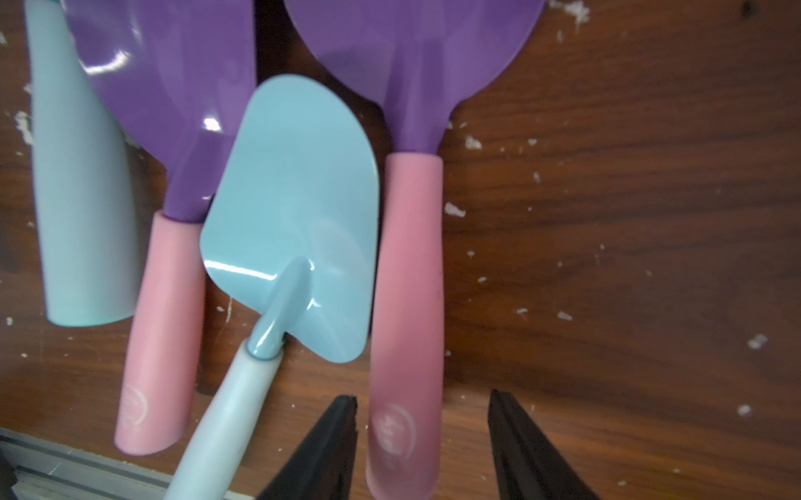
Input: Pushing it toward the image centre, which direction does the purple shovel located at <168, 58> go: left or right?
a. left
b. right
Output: b.
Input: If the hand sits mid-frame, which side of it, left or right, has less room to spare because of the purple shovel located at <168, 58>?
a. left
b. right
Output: a.
